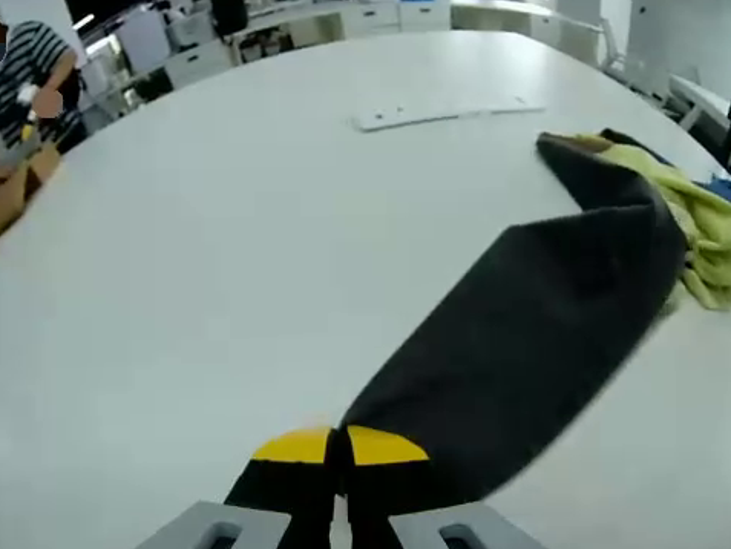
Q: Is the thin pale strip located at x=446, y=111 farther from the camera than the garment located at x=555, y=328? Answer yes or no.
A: yes
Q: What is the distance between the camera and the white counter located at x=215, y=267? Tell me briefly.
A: The white counter located at x=215, y=267 sits about 240 mm away.
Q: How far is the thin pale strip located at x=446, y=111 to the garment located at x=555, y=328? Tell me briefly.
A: My estimate is 313 mm.
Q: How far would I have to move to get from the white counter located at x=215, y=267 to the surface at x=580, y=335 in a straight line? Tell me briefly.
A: Estimated: 269 mm.
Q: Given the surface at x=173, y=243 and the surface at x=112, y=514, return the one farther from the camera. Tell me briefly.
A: Probably the surface at x=173, y=243.
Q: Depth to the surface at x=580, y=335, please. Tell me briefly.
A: Roughly 169 mm.
